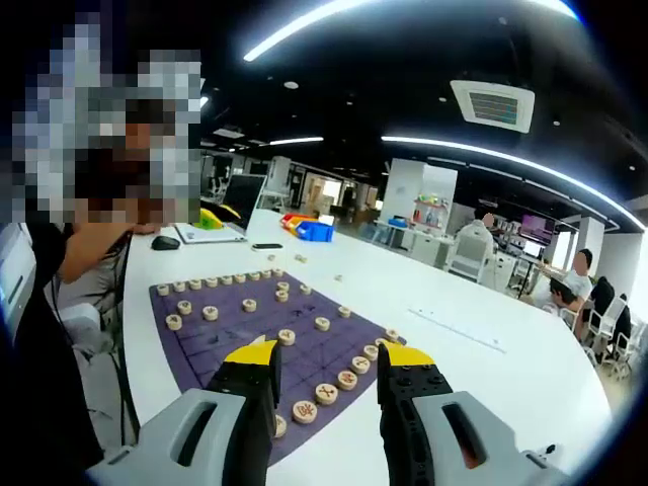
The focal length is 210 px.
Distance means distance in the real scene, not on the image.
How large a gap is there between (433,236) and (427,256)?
16.39 inches

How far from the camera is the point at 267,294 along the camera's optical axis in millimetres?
445

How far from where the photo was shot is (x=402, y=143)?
431.7cm

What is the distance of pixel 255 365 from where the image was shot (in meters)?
0.082

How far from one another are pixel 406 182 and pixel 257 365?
5644 mm

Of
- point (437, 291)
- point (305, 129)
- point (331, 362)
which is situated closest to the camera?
point (331, 362)

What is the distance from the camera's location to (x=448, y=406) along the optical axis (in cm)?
4.6

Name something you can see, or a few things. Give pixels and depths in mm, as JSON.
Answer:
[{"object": "mouse", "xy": [162, 243], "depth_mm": 505}, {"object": "blue bin", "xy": [312, 232], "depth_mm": 1025}, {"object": "board", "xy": [228, 329], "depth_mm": 297}]

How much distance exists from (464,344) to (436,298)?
0.259 m

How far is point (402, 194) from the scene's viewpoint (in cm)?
511.8

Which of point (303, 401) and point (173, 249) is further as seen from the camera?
point (173, 249)

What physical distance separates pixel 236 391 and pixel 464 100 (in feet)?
9.018

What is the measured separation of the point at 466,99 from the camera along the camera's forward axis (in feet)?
5.126

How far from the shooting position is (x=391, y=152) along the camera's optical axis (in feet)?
16.623

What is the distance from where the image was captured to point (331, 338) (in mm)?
342

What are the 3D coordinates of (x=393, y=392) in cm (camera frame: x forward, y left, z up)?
(6.1, -2.3, -5.3)

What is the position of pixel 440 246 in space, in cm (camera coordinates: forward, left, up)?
(294.4, -171.5, -2.1)

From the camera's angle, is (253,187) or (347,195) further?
(347,195)
